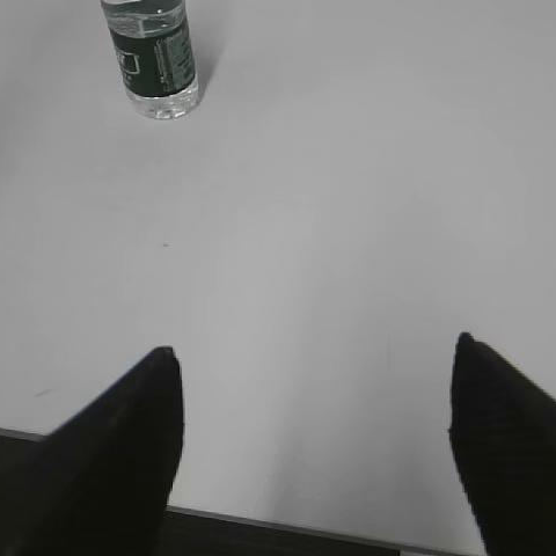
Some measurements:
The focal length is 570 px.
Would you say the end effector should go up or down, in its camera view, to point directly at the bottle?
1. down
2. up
2
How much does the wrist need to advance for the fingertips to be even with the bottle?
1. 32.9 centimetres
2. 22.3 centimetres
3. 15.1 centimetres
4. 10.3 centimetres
1
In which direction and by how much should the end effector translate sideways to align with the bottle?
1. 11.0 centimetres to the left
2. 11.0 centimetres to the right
1
